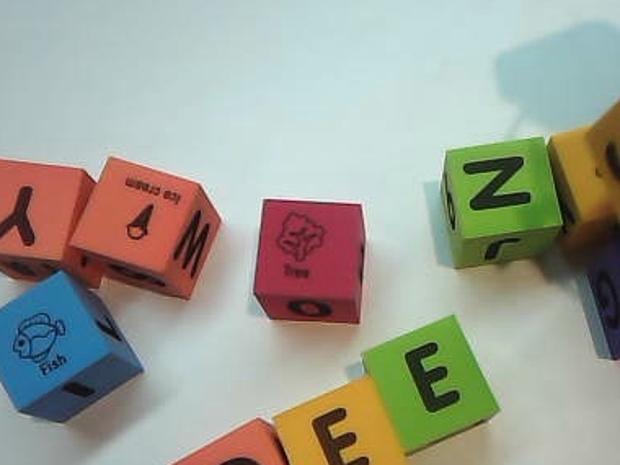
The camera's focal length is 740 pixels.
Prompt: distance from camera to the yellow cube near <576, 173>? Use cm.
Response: approx. 36.8 cm

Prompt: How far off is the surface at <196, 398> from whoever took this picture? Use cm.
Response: approx. 39.9 cm

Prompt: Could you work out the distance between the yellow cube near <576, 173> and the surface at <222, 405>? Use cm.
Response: approx. 22.1 cm

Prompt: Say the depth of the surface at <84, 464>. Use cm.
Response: approx. 39.3 cm

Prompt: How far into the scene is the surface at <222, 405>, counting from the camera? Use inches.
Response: approx. 15.6 in

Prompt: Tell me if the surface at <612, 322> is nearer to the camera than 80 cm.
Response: yes

